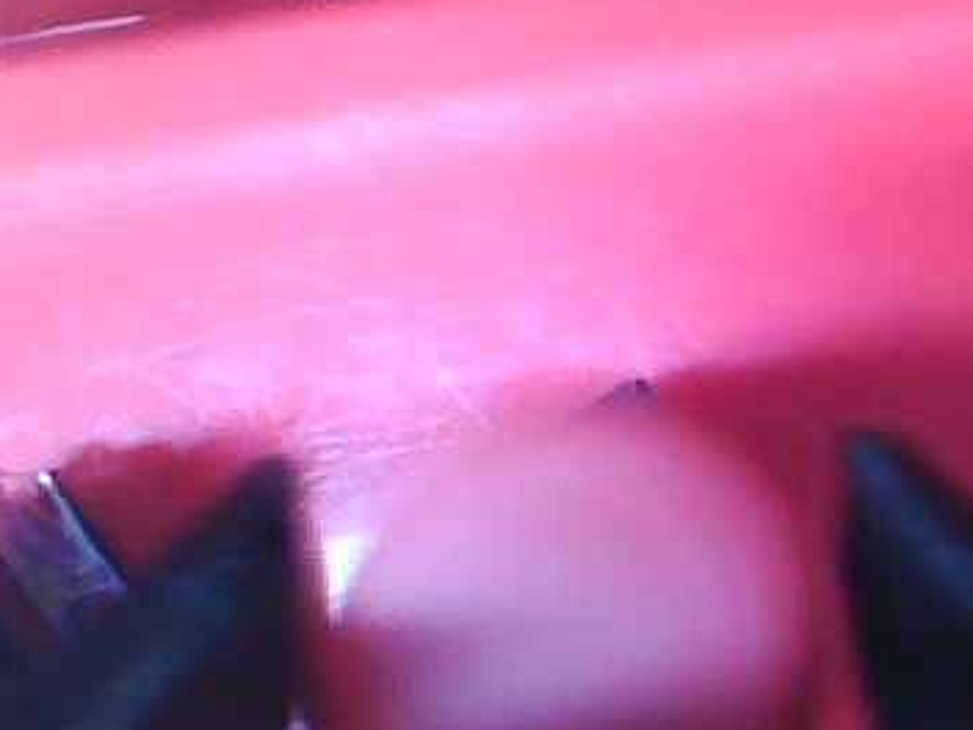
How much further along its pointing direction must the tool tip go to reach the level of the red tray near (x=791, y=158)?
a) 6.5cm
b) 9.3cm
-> a) 6.5cm
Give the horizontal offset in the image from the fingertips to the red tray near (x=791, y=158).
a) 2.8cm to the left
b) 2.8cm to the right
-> b) 2.8cm to the right
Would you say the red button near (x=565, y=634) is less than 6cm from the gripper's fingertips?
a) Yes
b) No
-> a) Yes
